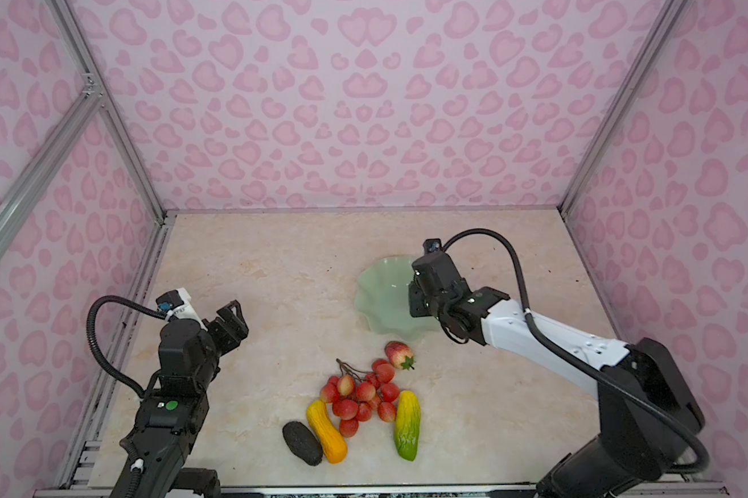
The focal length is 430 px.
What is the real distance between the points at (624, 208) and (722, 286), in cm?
30.3
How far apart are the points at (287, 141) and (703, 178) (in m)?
0.889
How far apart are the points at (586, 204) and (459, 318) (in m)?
0.786
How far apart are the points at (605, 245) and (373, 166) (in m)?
0.640
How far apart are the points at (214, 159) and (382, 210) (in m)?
0.488
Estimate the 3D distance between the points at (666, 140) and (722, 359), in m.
0.448
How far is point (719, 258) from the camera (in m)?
0.788
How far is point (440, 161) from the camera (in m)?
1.146
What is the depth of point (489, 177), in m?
1.186
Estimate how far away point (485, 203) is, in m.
1.264
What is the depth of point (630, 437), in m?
0.455
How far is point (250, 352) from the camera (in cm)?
96.8
